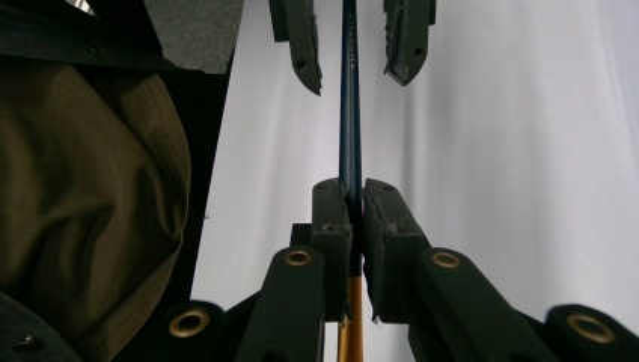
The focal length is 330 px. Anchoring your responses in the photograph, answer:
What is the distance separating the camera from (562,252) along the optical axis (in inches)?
7.59

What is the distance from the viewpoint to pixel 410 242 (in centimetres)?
7.3

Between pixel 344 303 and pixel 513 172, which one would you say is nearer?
pixel 344 303

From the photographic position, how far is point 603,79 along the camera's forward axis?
226 mm

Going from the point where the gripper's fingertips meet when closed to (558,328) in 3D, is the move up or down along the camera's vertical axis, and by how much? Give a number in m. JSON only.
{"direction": "down", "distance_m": 0.018}

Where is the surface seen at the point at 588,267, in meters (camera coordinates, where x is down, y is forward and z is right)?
(0.050, 0.189, 0.157)

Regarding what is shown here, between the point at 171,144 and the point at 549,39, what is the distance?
0.33 metres

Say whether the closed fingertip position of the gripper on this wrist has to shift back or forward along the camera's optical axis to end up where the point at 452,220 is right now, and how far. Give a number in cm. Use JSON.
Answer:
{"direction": "forward", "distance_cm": 9.1}

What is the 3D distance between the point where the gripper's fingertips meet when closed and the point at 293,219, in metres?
0.10

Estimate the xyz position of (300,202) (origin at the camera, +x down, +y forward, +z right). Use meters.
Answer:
(0.014, 0.214, -0.012)

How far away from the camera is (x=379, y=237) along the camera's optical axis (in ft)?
0.25

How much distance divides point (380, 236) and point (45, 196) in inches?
11.59

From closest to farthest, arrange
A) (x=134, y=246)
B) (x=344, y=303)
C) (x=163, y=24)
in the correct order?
(x=344, y=303)
(x=134, y=246)
(x=163, y=24)

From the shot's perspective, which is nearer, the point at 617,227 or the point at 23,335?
the point at 617,227

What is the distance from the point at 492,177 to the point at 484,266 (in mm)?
57

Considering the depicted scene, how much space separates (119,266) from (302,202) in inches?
7.40

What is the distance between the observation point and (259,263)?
0.20 metres

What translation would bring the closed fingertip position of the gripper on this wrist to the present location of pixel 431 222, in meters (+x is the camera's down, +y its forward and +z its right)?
(0.019, 0.092, 0.061)

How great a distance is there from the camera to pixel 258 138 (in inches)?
9.07

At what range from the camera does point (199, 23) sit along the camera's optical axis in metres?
1.01

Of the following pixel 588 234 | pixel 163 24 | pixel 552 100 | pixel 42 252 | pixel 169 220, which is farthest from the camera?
pixel 163 24

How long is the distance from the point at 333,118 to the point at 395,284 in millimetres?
170

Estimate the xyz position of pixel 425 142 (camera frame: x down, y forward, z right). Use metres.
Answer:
(-0.026, 0.220, 0.072)

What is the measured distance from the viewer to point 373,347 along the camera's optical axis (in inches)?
7.27

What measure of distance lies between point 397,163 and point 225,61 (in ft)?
2.91

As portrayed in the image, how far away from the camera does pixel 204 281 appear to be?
0.665 ft

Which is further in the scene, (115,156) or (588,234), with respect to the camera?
(115,156)
